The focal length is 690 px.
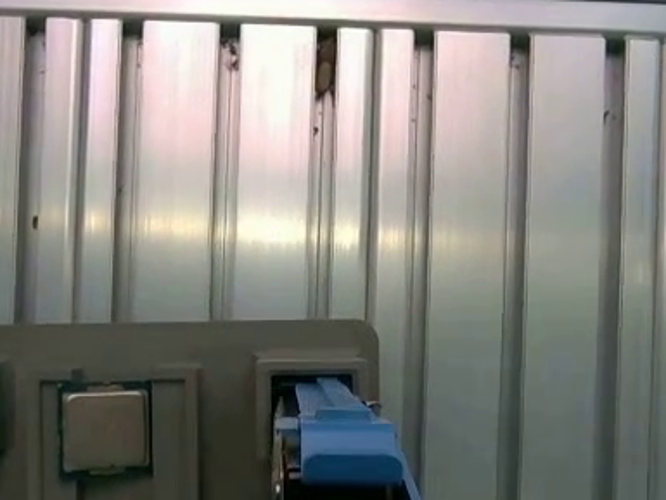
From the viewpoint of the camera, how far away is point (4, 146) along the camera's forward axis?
11.00 inches

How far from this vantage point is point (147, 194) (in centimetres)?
28.1

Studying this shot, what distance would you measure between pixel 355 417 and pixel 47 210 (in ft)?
0.64

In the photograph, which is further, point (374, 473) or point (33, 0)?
point (33, 0)

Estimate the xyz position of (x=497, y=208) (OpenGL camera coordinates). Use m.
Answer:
(0.067, 0.017, -0.291)

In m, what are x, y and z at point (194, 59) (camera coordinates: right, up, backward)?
(-0.057, 0.078, -0.289)

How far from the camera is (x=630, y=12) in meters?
0.30

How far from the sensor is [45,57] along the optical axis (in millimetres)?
288

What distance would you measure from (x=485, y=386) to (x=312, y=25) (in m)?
0.17

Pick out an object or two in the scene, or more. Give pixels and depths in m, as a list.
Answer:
- processor chip (104, 428): 0.252 m

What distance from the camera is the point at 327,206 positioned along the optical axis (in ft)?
0.94

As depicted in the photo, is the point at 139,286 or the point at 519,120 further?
the point at 519,120

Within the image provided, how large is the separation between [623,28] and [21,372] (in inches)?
11.14

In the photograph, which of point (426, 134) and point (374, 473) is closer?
point (374, 473)

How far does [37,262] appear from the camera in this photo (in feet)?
0.90

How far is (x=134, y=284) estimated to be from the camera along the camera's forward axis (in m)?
0.28

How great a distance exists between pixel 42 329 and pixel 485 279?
180mm

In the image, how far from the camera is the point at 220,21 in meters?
0.29
